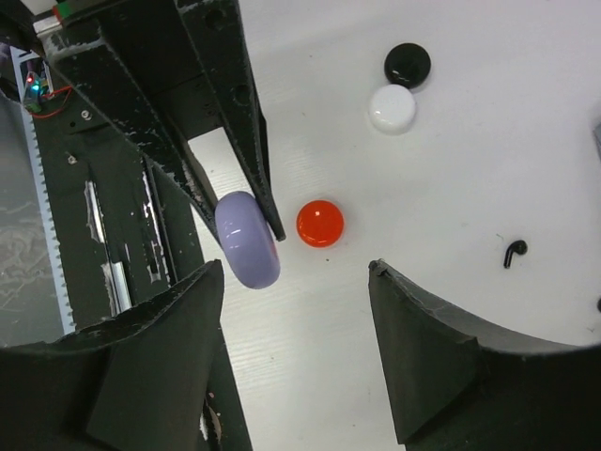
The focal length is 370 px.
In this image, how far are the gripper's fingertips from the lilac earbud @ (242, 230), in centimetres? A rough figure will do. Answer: About 3cm.
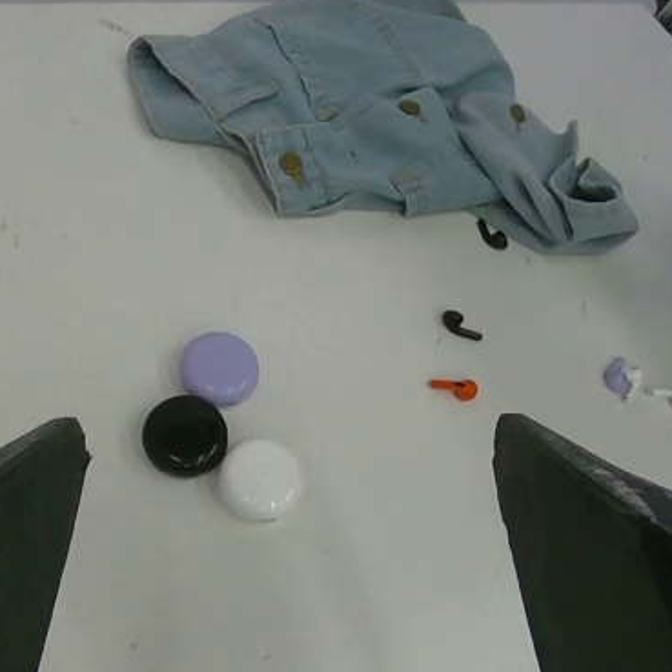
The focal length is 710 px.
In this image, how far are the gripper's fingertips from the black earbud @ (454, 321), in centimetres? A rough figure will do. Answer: About 38cm.
